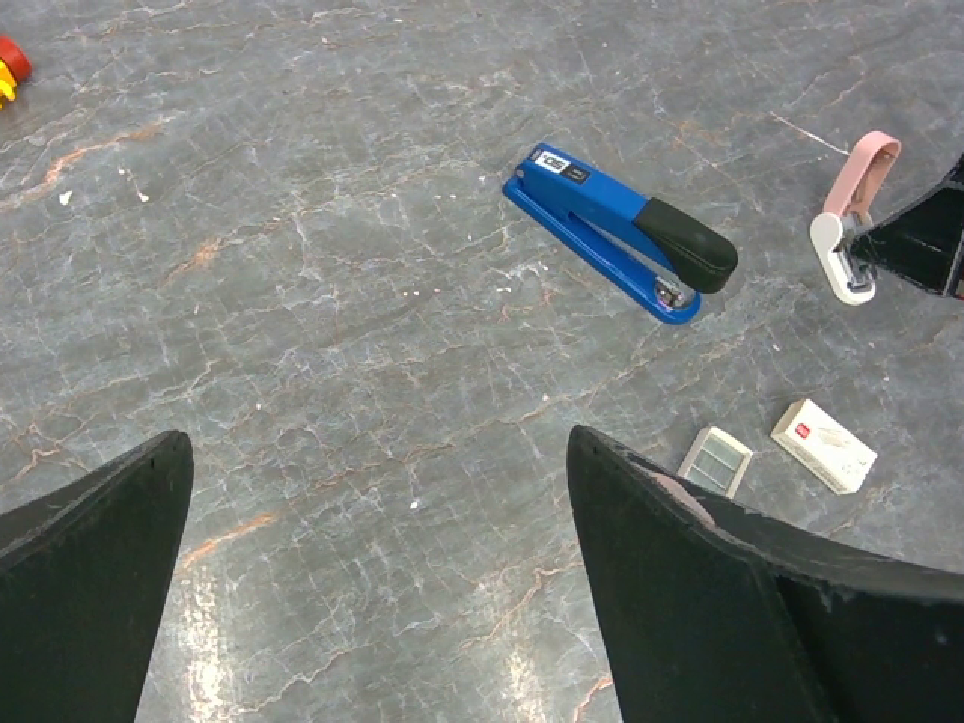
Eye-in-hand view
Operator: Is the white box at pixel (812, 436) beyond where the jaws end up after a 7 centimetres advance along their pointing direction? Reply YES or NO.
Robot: YES
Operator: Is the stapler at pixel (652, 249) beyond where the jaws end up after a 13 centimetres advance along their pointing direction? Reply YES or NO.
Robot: YES
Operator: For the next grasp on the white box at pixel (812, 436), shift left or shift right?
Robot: right
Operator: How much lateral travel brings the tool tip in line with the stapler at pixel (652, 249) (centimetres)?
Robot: 16.6 centimetres right
